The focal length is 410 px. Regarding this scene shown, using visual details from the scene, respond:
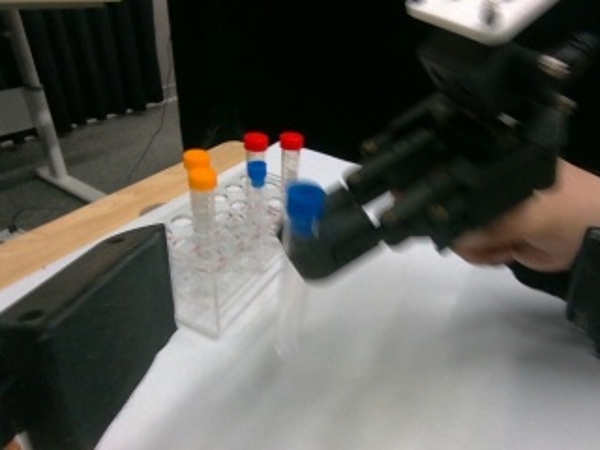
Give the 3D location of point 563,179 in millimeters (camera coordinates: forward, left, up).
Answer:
(201, -137, 24)

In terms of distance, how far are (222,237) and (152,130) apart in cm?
223.6

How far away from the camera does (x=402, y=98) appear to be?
1050 mm

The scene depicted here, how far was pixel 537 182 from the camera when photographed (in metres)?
0.17

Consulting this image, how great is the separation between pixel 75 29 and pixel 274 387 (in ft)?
7.67

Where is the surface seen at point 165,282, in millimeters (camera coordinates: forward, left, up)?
(87, 28, -12)

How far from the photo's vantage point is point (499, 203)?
17.0 centimetres

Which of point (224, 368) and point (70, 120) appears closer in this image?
point (224, 368)

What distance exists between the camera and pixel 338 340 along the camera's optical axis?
0.34 meters

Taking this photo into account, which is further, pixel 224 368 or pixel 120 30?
pixel 120 30

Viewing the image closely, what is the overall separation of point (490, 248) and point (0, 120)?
6.051ft

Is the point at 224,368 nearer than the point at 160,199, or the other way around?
the point at 224,368

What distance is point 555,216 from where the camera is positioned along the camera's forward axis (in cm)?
19.6

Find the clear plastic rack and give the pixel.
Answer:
[218,272]

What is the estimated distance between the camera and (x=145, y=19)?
2.35 metres

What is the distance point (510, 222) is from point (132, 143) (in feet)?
7.42

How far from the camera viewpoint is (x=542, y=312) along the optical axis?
1.224 feet

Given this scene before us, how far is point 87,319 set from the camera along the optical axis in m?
0.06
